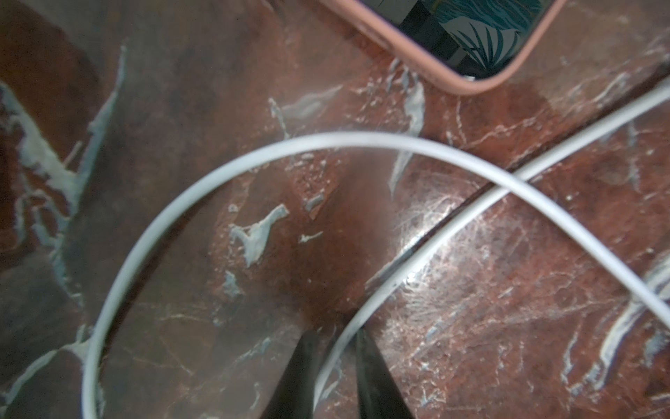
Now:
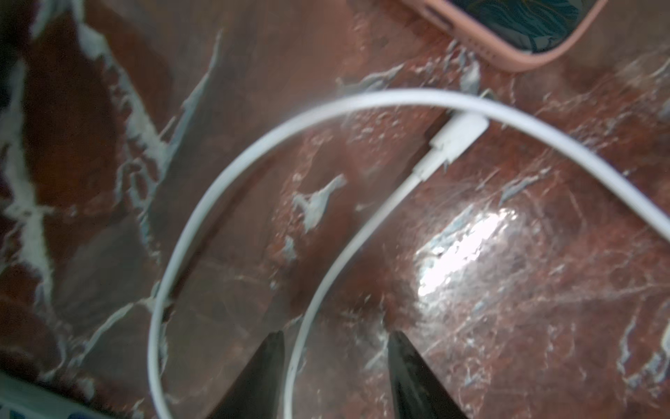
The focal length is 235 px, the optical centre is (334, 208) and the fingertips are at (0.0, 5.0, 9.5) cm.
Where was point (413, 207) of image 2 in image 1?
[362, 236]
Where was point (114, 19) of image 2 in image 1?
out of view
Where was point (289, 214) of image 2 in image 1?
[228, 248]
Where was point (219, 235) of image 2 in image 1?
[153, 274]
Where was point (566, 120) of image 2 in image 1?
[512, 145]
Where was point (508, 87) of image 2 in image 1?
[454, 111]
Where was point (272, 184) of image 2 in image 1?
[205, 217]
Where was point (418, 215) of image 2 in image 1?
[367, 244]
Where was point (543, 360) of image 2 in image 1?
[494, 377]
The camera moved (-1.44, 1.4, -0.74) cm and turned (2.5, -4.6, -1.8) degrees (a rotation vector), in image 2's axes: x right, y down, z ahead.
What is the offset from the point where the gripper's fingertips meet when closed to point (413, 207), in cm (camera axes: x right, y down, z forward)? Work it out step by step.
In image 1: (362, 236)
Lens distortion: small
Without the rotation = (362, 236) rotated by (-2.5, 4.6, 1.8) degrees = (381, 248)
Parallax in y = 248 − 207 = 41 px
Pixels from centre = 248 − 208 = 40 px
Depth = (focal length × move down − pixels from centre × move ahead) ÷ parallax = (235 × 1.4 − 40 × (-0.74)) ÷ 41 = (329 − (-29.6)) ÷ 41 = 358.6 ÷ 41 = 8.7 cm
Right of the camera = (x − centre x) × depth ÷ focal length = (413 − 334) × 8.7 ÷ 235 = 2.9 cm
Down from the camera = (y − centre y) × depth ÷ focal length = (207 − 208) × 8.7 ÷ 235 = 0.0 cm
Offset = (right, down, depth) − fingertips = (2.9, 0.0, 8.7) − (0.0, 5.0, 9.5) = (2.9, -5.0, -0.8) cm
Would closing now pinch that exact spot? no
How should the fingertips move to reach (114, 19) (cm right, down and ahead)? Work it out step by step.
In image 1: out of view, so can't triangulate
Depth ≈ 8.8 cm
Right of the camera ≈ -8.2 cm
Down from the camera ≈ -6.6 cm
Offset = (right, down, depth) − fingertips = (-8.2, -6.6, 8.8) − (0.0, 5.0, 9.5) = (-8.2, -11.6, -0.7) cm
Would closing now pinch that exact spot? no
